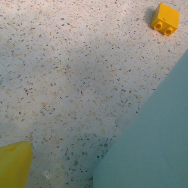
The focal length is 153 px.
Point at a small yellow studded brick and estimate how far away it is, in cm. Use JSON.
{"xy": [165, 19], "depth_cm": 20.1}
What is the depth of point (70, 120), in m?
0.13
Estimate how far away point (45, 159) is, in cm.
11.2
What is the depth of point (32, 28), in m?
0.16
